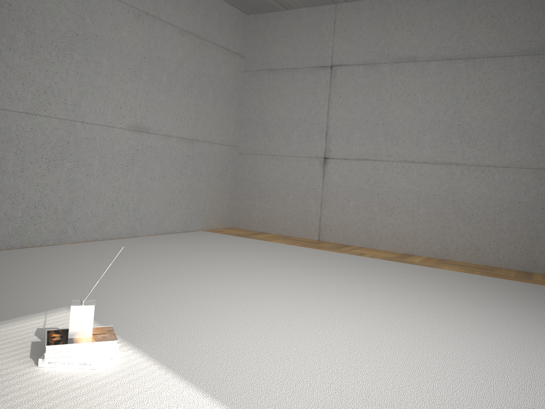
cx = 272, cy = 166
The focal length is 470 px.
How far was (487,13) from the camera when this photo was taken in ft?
17.4

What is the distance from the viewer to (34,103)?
4177 millimetres

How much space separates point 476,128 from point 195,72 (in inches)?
136

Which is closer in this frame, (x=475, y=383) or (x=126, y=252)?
(x=475, y=383)

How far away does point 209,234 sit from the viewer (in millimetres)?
6015

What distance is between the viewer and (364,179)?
233 inches

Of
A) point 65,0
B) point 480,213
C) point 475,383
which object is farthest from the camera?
point 480,213

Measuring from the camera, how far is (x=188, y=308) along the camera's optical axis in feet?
8.94

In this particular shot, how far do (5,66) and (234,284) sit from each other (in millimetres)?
2640

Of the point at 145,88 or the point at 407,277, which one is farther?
the point at 145,88

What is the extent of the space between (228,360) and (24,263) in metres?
2.29

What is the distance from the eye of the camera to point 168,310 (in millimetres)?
2657

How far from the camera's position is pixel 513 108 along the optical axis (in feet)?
16.8

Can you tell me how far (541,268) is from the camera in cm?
490

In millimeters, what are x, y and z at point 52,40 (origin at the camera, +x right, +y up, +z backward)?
(-2004, 1155, -4296)

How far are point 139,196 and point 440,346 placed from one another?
149 inches

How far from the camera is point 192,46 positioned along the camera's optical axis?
5.94m

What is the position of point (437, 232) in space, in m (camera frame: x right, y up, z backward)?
(1.91, -0.76, -5.44)

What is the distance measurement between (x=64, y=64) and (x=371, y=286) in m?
3.40

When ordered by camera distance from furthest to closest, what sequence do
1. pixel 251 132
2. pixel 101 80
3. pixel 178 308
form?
pixel 251 132
pixel 101 80
pixel 178 308

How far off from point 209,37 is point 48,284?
160 inches

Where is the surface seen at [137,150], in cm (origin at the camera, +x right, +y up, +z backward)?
(-150, 18, -525)

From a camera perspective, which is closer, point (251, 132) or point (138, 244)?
point (138, 244)
